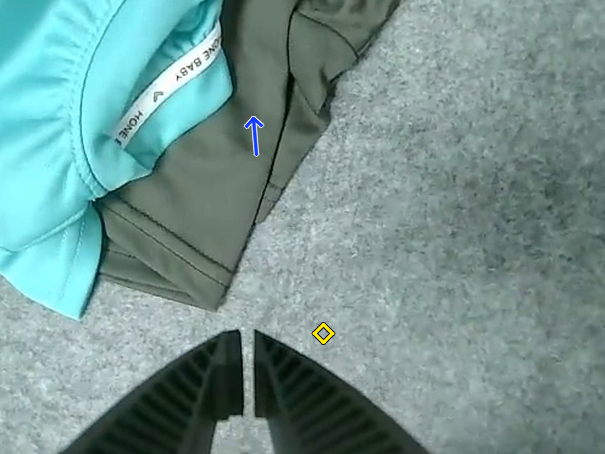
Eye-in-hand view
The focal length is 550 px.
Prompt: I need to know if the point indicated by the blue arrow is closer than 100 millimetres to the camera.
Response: no

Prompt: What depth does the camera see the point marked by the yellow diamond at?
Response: The distance between the camera and the point marked by the yellow diamond comes out to 241 millimetres.

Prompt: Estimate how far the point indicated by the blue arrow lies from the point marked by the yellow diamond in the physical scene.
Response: The direct distance between the point marked by the yellow diamond and the point indicated by the blue arrow works out to 98 millimetres.

